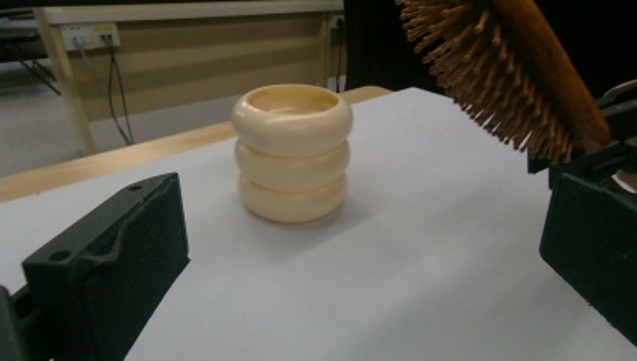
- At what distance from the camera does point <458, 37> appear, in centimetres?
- 15.8 cm
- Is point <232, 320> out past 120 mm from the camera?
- yes
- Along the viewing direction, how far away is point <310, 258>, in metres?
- 0.281 m
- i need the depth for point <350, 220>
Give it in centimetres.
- 32.4 cm
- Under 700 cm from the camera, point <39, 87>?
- yes
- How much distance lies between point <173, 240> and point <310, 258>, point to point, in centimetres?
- 20.3 cm
